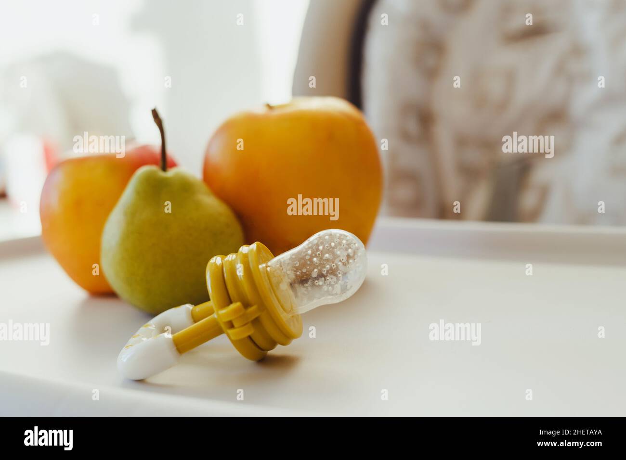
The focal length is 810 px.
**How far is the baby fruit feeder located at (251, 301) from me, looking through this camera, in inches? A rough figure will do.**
12

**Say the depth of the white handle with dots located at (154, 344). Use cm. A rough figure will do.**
29

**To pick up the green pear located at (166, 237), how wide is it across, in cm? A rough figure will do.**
6

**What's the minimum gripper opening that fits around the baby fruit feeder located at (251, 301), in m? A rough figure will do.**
0.04

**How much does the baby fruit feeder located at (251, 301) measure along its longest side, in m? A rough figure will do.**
0.10

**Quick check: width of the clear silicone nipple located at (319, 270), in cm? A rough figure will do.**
3

